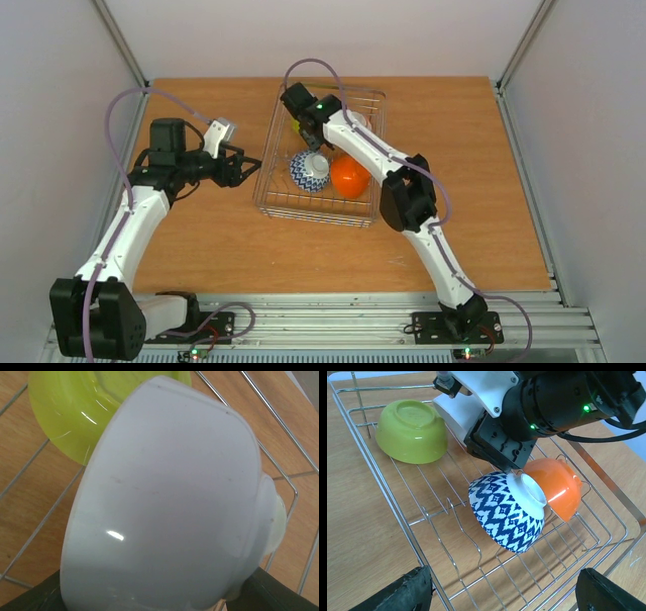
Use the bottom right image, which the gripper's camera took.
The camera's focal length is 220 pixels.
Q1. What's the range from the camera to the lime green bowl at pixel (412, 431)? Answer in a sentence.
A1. The lime green bowl at pixel (412, 431) sits 31.3 cm from the camera.

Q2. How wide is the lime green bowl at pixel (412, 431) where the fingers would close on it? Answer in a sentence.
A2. The breadth of the lime green bowl at pixel (412, 431) is about 10.2 cm.

